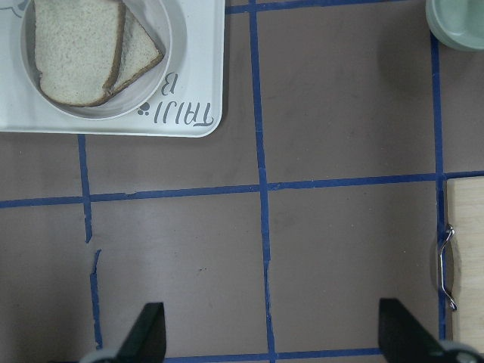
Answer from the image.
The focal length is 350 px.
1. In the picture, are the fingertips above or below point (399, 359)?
Above
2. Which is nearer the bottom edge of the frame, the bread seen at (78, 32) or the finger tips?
The finger tips
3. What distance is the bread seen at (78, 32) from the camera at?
About 42.8 centimetres
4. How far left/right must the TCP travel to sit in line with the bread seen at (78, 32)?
Left by 21.4 centimetres
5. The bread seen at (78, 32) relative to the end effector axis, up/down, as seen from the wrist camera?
Up by 20.9 centimetres
